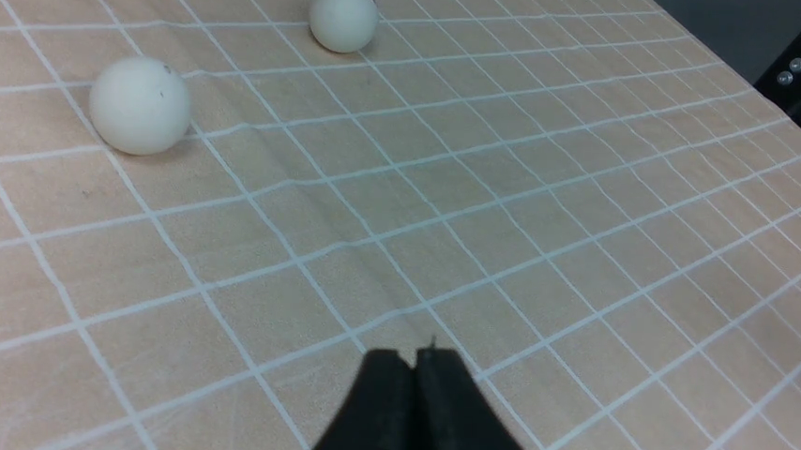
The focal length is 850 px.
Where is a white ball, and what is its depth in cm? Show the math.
Position in the image: (141, 93)
Opposite edges: (89, 105), (189, 105)
Size in the image = 189 − 89 = 100 px
Actual size ≈ 3.8 cm
Depth = focal length × actual size / size in the image = 850 × 3.8 / 100 = 32.3 cm
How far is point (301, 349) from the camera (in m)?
0.313
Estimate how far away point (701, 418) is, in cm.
39.8
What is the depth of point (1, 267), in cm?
28.0
